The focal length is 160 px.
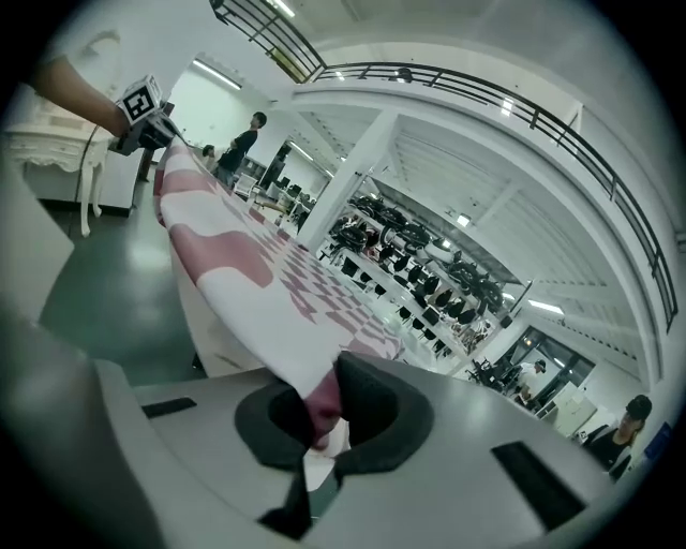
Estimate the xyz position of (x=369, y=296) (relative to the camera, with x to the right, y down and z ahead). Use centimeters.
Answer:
(37.7, 36.0, 215.7)

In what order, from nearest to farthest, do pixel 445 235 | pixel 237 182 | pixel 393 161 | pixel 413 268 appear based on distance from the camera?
pixel 445 235, pixel 413 268, pixel 393 161, pixel 237 182

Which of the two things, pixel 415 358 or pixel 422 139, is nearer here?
pixel 415 358

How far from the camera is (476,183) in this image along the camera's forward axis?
1802mm

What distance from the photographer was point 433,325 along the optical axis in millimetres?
1263

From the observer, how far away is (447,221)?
4.223 ft

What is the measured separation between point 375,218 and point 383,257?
638 mm

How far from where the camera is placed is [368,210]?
5.191ft

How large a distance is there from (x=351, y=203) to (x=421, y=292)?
132.7cm

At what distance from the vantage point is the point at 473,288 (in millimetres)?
1190

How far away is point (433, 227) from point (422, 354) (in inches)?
58.13

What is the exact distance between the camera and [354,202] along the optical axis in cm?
164.4

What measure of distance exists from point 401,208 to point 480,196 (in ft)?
4.687

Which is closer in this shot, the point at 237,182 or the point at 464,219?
the point at 464,219

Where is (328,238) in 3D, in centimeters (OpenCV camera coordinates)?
(-14.1, -34.8, 179.5)

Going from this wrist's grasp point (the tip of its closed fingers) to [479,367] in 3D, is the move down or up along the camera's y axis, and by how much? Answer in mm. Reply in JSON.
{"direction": "down", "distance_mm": 2904}

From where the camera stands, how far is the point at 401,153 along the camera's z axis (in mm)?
2568

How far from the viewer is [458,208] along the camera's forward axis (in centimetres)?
282.9

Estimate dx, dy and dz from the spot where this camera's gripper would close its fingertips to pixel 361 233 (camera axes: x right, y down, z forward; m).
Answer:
(0.249, -0.484, 1.779)

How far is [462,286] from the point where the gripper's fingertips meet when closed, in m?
1.461

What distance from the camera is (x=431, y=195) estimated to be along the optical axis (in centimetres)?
325.1

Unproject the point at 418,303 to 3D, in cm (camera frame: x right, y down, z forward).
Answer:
(87.8, 38.9, 173.0)

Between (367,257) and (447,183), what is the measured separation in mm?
2089

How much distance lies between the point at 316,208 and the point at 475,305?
72.18 inches

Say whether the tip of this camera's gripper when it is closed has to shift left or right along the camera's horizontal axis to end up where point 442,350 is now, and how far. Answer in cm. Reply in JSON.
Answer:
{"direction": "right", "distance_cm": 126.6}

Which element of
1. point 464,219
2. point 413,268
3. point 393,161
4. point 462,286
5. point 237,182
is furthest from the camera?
point 237,182

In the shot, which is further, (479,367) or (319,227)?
(479,367)
